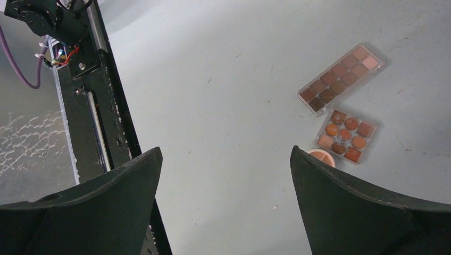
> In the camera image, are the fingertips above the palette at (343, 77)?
No.
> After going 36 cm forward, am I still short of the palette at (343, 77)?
No
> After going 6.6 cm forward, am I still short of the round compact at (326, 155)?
Yes
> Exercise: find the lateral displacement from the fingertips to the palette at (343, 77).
For the palette at (343, 77): 0.19 m to the right.
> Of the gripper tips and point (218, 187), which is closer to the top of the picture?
The gripper tips are nearer the top of the picture than point (218, 187).
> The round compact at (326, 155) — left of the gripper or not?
No
